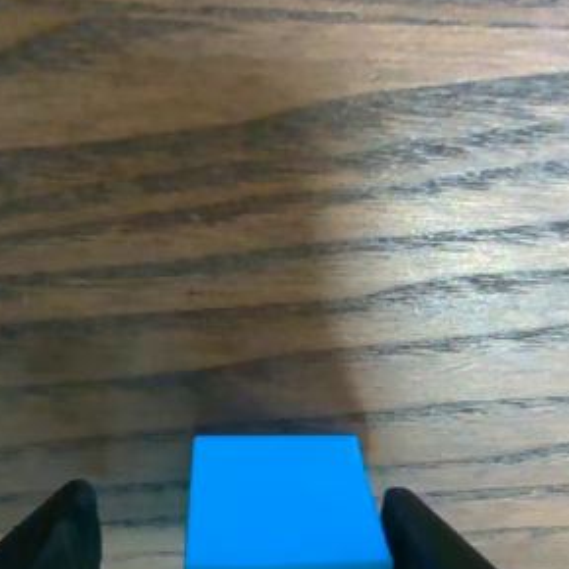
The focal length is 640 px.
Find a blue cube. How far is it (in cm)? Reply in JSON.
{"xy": [287, 554], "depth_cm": 7.5}
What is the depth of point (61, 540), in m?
0.081
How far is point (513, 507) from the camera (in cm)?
10.6
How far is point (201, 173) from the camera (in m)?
0.082
